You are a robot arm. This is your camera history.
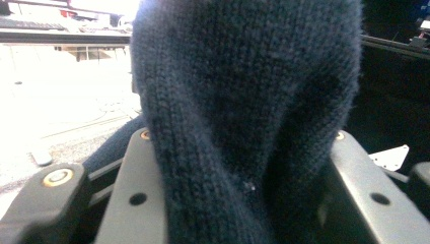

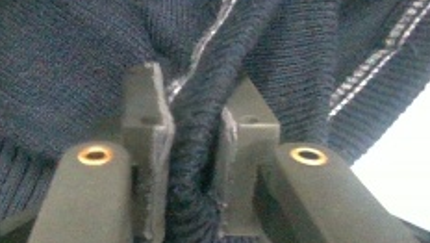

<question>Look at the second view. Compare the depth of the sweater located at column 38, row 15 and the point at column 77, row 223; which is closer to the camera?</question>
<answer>The point at column 77, row 223, by the look of it.</answer>
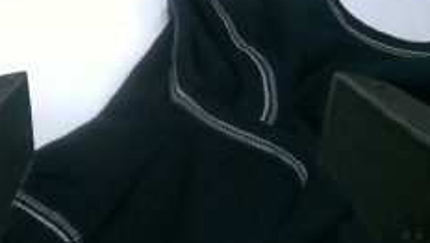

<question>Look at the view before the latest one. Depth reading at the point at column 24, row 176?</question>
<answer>Maybe 0.3 ft.</answer>
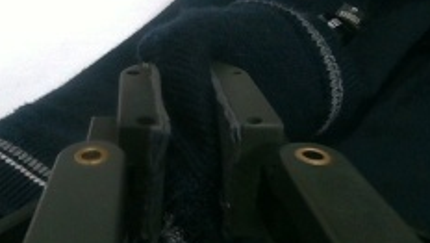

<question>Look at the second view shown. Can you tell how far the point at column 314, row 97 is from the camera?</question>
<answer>0.4 ft or so.</answer>
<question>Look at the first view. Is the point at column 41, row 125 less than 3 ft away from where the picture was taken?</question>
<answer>No</answer>
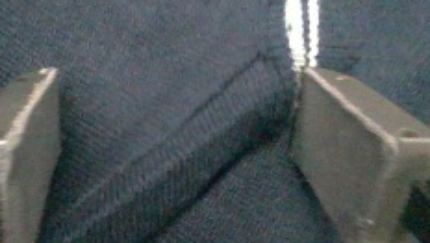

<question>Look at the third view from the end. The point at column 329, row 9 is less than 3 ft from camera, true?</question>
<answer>Yes</answer>
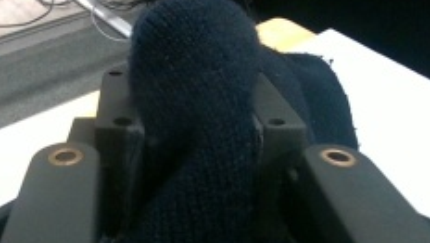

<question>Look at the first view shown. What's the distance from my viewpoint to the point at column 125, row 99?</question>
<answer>7.1 ft.</answer>
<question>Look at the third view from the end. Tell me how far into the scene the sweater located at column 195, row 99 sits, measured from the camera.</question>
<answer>About 0.4 ft from the camera.</answer>
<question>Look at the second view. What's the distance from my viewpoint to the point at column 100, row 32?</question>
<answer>Looks like 0.3 ft.</answer>
